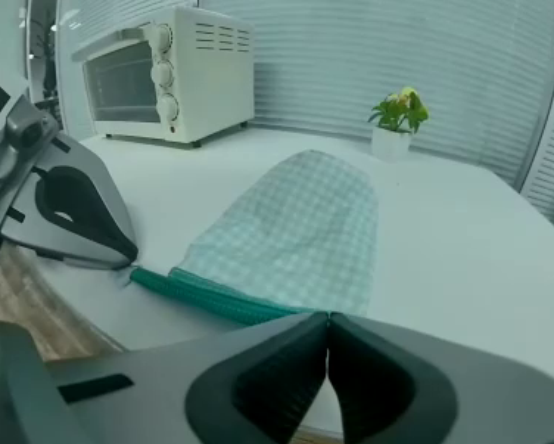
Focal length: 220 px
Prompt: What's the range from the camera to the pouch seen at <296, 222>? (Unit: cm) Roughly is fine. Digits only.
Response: 21

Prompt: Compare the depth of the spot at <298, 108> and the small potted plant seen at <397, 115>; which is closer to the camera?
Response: small potted plant seen at <397, 115>

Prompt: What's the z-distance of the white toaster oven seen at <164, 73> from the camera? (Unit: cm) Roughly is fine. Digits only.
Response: 34

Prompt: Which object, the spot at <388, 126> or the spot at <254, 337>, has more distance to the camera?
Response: spot at <388, 126>

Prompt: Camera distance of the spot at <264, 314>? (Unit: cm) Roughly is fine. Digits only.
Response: 14

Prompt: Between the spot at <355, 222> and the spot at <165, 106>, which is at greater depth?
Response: spot at <165, 106>

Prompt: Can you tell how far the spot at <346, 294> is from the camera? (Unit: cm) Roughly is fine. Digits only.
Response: 15

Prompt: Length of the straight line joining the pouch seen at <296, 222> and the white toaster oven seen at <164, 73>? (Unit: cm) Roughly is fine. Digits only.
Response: 36

